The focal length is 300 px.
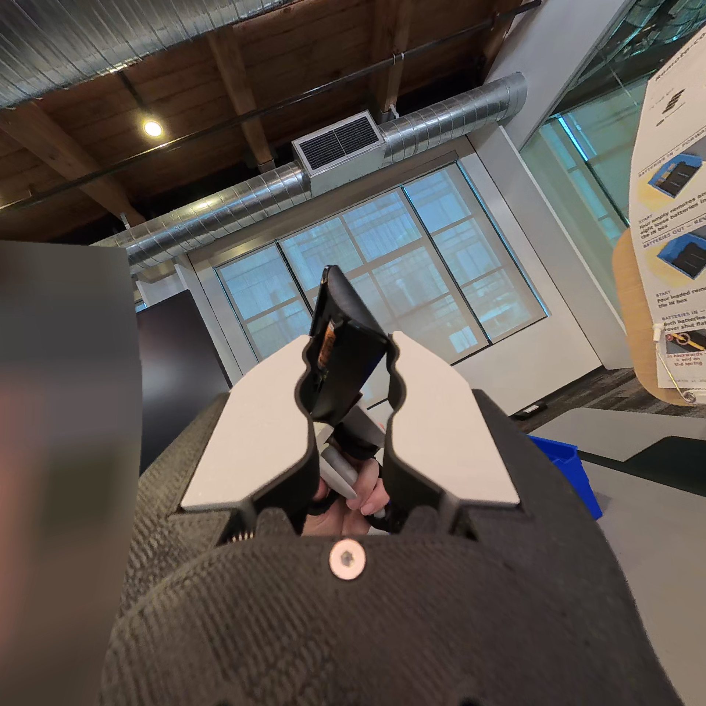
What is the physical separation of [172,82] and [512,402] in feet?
12.642

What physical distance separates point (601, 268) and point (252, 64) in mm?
3508

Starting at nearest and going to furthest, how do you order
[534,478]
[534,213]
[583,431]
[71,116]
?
[534,478], [583,431], [71,116], [534,213]

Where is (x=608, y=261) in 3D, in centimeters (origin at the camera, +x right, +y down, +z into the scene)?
(251.7, -89.7, 291.9)

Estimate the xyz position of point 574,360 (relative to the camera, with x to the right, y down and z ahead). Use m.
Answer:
(2.317, 0.083, 3.098)

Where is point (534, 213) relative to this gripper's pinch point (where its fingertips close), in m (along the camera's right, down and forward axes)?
(1.856, -1.423, 2.888)

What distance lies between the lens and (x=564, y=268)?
2.989 m

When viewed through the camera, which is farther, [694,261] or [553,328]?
[553,328]

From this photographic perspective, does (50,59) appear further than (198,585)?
Yes

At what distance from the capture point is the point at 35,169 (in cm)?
213.0

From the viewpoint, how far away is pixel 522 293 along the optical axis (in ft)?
10.684

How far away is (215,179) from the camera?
2821mm

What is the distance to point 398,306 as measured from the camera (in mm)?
3197

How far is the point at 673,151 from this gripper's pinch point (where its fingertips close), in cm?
48.8

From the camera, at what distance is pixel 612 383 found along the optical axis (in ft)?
8.719

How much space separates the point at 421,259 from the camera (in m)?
3.271

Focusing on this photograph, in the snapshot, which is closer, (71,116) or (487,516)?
(487,516)

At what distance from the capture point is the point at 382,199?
3328 mm

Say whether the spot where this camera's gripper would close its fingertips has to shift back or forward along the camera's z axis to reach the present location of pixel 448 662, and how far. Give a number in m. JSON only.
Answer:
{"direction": "back", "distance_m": 0.106}

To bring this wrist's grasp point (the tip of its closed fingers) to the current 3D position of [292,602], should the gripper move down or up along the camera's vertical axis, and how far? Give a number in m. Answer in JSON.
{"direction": "down", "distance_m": 0.045}

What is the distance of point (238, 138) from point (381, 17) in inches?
55.81

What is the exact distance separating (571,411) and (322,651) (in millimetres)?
929

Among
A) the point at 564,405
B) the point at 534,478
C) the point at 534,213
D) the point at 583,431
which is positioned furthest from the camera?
the point at 534,213

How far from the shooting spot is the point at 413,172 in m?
3.291

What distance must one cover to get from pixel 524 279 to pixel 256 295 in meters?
2.923

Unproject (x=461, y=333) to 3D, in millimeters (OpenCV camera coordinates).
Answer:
(1162, -207, 3177)

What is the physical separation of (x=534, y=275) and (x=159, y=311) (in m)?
3.467
